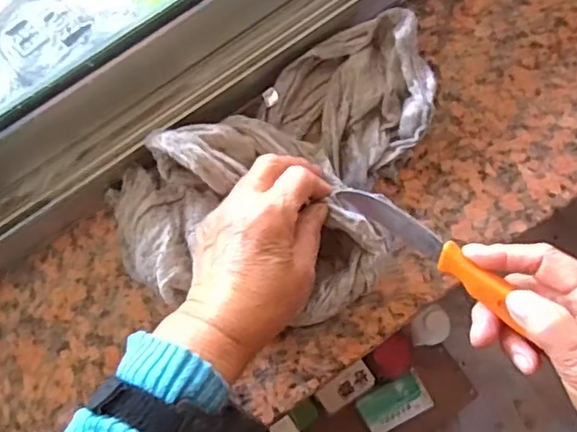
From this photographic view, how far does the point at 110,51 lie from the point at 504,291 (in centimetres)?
29.4

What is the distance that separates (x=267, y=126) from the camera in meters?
0.46

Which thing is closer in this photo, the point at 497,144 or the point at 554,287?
the point at 554,287

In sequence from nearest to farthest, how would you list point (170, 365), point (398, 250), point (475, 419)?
point (170, 365), point (398, 250), point (475, 419)

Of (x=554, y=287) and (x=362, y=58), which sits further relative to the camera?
(x=362, y=58)

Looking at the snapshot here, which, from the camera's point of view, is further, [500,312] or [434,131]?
[434,131]

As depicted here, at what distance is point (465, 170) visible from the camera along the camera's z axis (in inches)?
18.96

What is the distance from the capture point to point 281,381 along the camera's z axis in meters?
0.45

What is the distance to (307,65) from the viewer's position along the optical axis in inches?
18.58

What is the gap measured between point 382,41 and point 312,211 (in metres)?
0.16

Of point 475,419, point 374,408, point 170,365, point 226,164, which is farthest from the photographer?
point 475,419

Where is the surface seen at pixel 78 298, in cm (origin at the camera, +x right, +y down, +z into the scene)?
(-15.8, 6.2, 45.9)

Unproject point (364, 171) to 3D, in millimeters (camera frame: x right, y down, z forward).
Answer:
(56, -33, 461)

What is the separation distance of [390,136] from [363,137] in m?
0.02

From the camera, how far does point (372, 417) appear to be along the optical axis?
1033mm

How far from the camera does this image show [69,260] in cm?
46.6

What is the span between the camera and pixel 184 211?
44.0 cm

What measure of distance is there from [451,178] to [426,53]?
0.11 metres

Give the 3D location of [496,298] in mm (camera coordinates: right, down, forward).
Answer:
(124, 50, 371)

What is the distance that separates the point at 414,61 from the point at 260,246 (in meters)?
0.20

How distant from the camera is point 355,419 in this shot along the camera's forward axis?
104.7 cm

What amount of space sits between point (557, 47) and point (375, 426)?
0.72 meters

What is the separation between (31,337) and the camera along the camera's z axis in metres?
0.45
